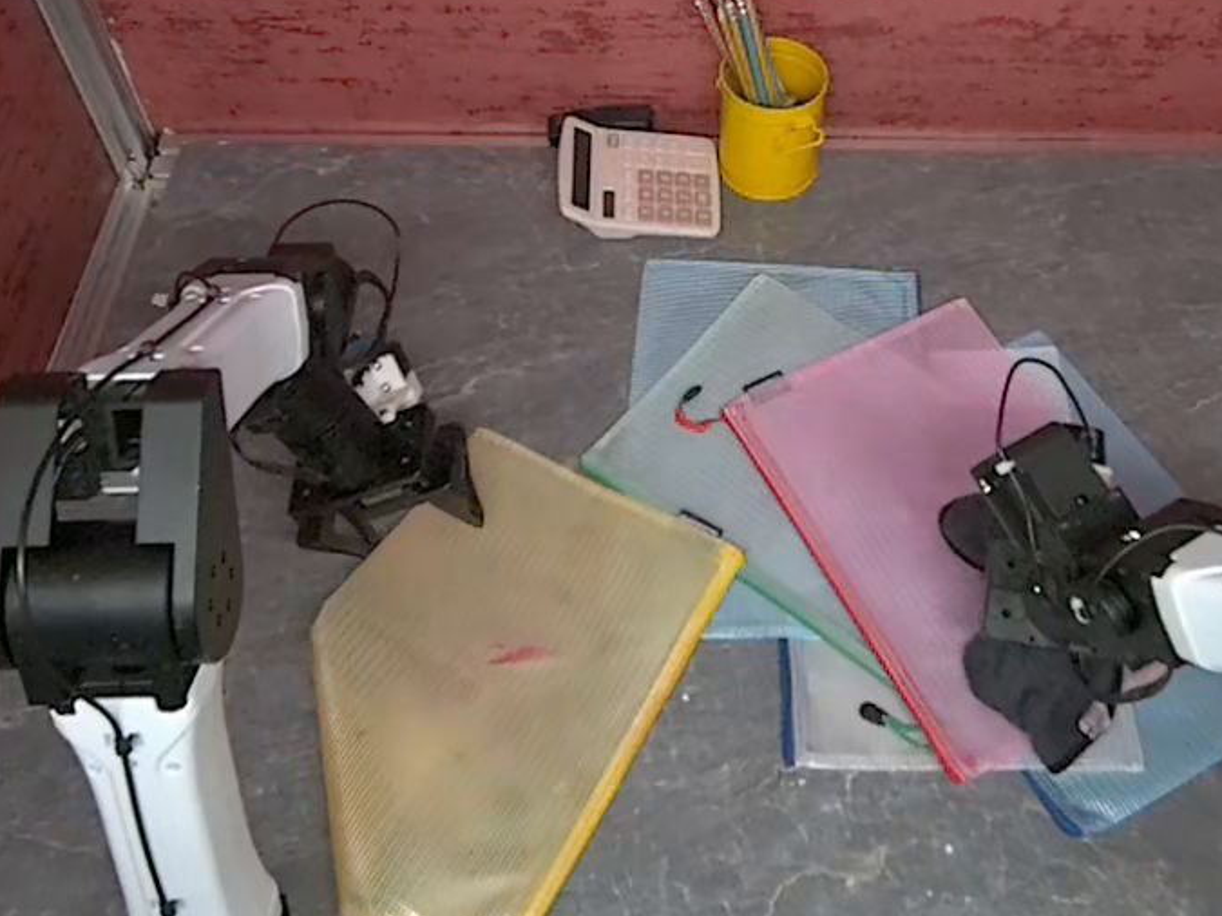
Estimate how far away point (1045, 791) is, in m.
0.86
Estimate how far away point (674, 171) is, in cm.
118.8
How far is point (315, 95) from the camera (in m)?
1.23
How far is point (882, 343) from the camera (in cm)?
108.1
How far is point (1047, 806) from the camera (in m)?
0.86
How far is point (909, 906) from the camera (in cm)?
81.9
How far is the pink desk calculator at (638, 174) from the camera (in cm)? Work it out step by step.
Actual size ≈ 15.0 cm
Edges: (556, 174), (719, 174)
Apparent size = 719 - 556 = 163 px
Focal length ≈ 1310 px
Depth = focal length · actual size / apparent size = 1310 · 15.0 / 163 = 120.6 cm
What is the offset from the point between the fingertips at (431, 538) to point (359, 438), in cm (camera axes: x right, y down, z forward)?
-2.6, -8.6, -10.1
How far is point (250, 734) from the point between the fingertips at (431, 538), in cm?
17.5
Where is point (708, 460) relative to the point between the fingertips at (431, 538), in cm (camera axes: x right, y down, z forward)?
20.3, -4.9, 5.7
